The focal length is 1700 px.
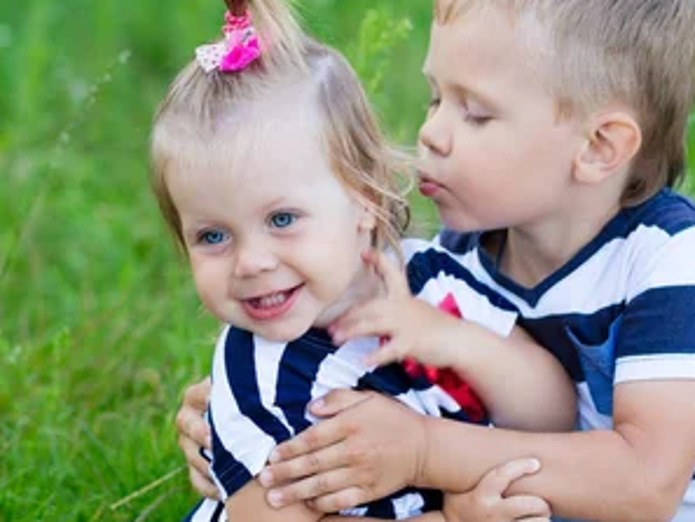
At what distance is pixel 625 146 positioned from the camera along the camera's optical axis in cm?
227

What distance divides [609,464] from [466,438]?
0.60 ft

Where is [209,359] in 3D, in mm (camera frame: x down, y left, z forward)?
(168, 237, 2919)

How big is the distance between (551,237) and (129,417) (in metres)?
0.91

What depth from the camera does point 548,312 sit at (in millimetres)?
2360

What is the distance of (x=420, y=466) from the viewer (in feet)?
7.21

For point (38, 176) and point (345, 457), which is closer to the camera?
point (345, 457)

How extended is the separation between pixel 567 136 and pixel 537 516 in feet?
1.63

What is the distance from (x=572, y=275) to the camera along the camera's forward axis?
2.34m

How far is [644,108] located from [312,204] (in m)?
0.49

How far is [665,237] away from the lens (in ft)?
7.44

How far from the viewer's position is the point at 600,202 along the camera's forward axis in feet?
7.69

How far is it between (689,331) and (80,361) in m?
1.27

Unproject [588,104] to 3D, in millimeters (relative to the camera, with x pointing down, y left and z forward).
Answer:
(-206, -316, 2241)

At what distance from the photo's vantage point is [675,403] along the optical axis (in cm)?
218

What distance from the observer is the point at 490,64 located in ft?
7.38

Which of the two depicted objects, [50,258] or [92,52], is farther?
[92,52]

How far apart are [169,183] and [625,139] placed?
0.61 m

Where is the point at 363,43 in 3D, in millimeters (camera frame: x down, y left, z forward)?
(-357, -27, 2794)

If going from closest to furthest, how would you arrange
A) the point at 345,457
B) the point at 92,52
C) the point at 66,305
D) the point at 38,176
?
the point at 345,457, the point at 66,305, the point at 38,176, the point at 92,52

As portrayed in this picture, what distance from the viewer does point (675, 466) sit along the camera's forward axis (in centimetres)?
219

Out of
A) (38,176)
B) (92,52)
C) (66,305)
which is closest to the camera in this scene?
(66,305)
